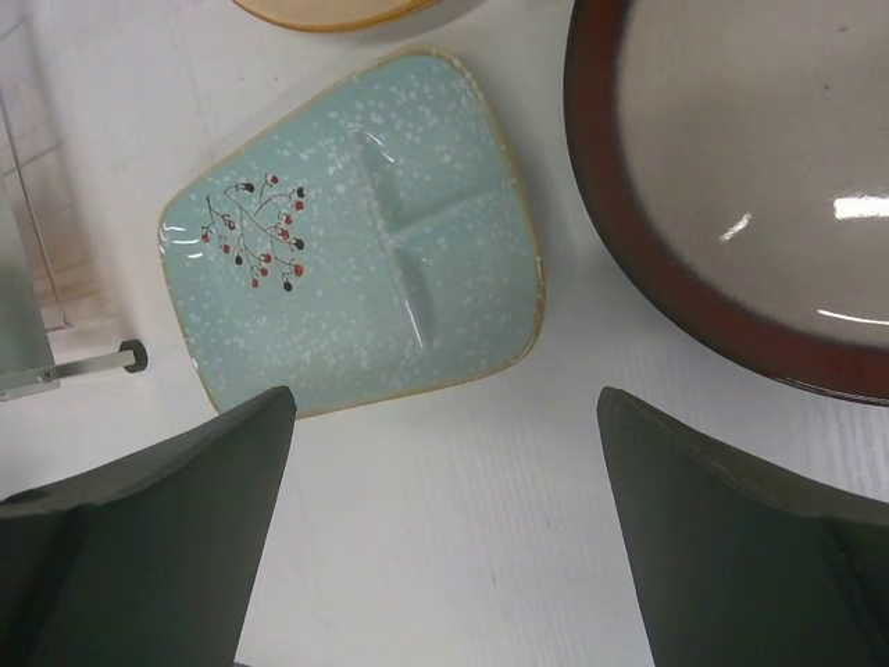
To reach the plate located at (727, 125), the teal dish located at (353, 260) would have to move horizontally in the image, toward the right.
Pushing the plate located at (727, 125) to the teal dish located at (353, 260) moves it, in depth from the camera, farther
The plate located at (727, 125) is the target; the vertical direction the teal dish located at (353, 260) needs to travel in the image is up.
